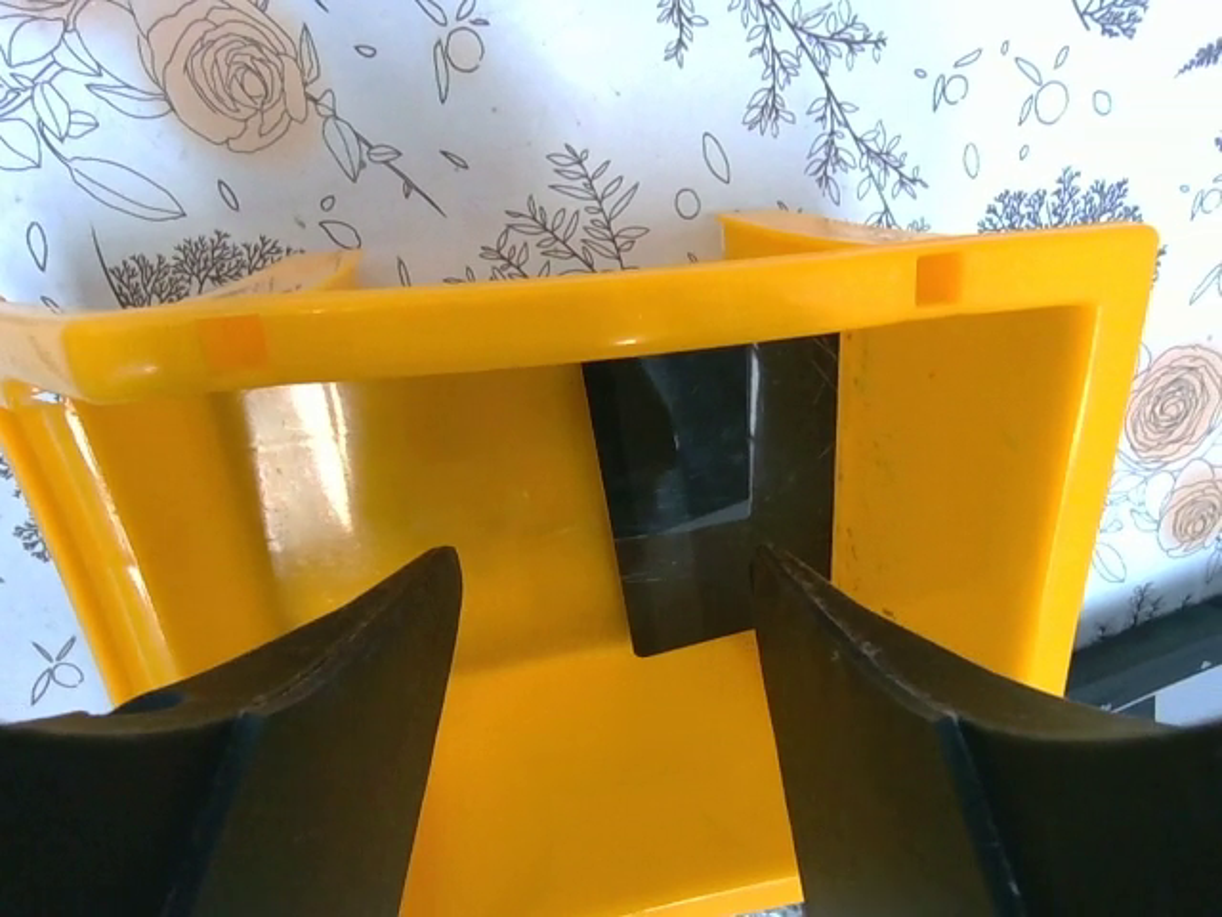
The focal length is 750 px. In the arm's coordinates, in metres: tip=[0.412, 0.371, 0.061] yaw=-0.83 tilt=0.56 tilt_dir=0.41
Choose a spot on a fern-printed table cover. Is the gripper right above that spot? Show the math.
Fern-printed table cover: at (188, 142)
Going straight down, the gripper lands at: (575, 498)
Offset right in the image: about -0.075 m
Offset up in the image: about 0.079 m
Image right, in the arm's axes = (cos(yaw), sin(yaw)) = (cos(-0.83), sin(-0.83)) = (0.675, -0.738)
Image up, in the arm's axes = (-sin(yaw), cos(yaw)) = (0.738, 0.675)
Move = offset right * image right + offset up * image up = -0.075 * (0.675, -0.738) + 0.079 * (0.738, 0.675) = (0.008, 0.109) m
New position = tip + move = (0.412, 0.371) + (0.008, 0.109) = (0.420, 0.480) m
Distance to move = sqrt(0.008^2 + 0.109^2) = 0.109 m
Lined up (within 0.02 m)? 0.109 >= 0.02, so no
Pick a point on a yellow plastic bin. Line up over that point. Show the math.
Yellow plastic bin: at (243, 453)
Going straight down, the gripper lands at: (575, 498)
Offset right in the image: about -0.073 m
Offset up in the image: about 0.017 m
Image right, in the arm's axes = (cos(yaw), sin(yaw)) = (cos(-0.83), sin(-0.83)) = (0.675, -0.738)
Image up, in the arm's axes = (-sin(yaw), cos(yaw)) = (0.738, 0.675)
Move = offset right * image right + offset up * image up = -0.073 * (0.675, -0.738) + 0.017 * (0.738, 0.675) = (-0.037, 0.065) m
New position = tip + move = (0.412, 0.371) + (-0.037, 0.065) = (0.375, 0.436) m
Distance to move = sqrt((-0.037)^2 + 0.065^2) = 0.075 m
Already lined up (within 0.02 m)? 0.075 >= 0.02, so no
